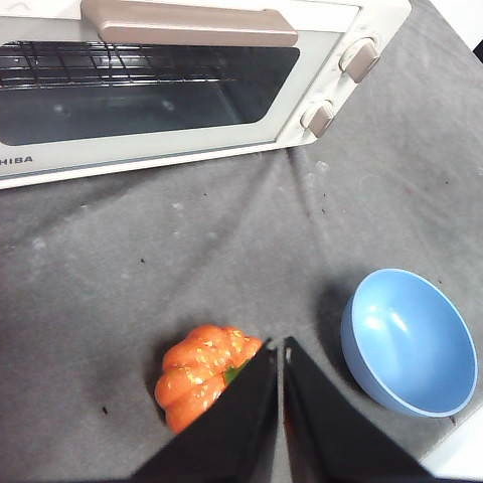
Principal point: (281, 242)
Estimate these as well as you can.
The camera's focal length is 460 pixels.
Compute the position of the orange pumpkin relative to the camera in meters. Axis convention: x right, y down, z forward.
[-0.057, 0.087, 0.324]

